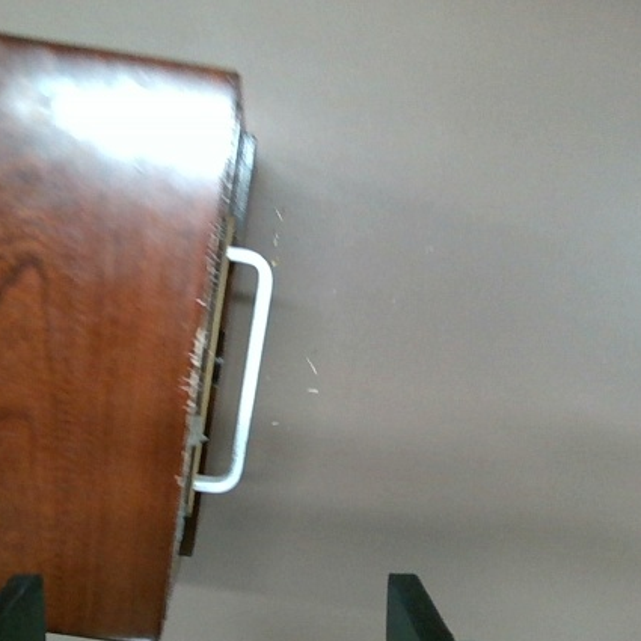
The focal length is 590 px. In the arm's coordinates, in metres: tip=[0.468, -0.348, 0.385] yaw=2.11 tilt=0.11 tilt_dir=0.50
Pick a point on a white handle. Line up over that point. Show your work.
White handle: at (207, 483)
Going straight down, the gripper lands at: (243, 352)
Offset right in the image ~ -0.024 m
Offset up in the image ~ -0.067 m
Image right, in the arm's axes = (cos(yaw), sin(yaw)) = (cos(2.11), sin(2.11)) = (-0.513, 0.858)
Image up, in the arm's axes = (-sin(yaw), cos(yaw)) = (-0.858, -0.513)
Move = offset right * image right + offset up * image up = -0.024 * (-0.513, 0.858) + (-0.067) * (-0.858, -0.513) = (0.070, 0.014) m
Target = tip + move = (0.468, -0.348) + (0.070, 0.014) = (0.538, -0.334) m
Distance to move = sqrt(0.070**2 + 0.014**2) = 0.071 m
Lined up before moving (within 0.02 m)? 0.071 >= 0.02, so no
